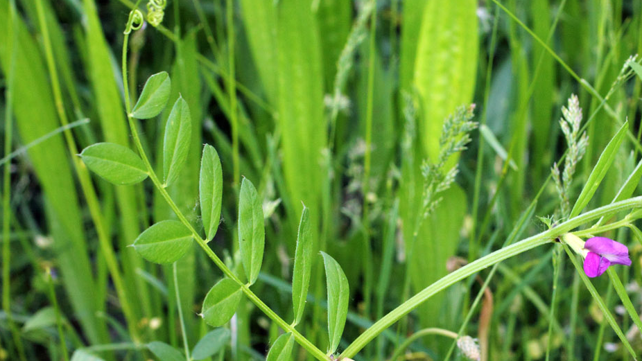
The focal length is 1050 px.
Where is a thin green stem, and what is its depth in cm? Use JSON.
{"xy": [200, 239], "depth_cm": 21.0}
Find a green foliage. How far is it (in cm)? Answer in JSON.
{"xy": [114, 163], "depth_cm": 20.7}
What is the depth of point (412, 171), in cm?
31.4
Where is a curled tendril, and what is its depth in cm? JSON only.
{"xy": [152, 5], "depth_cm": 22.3}
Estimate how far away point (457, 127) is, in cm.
25.8
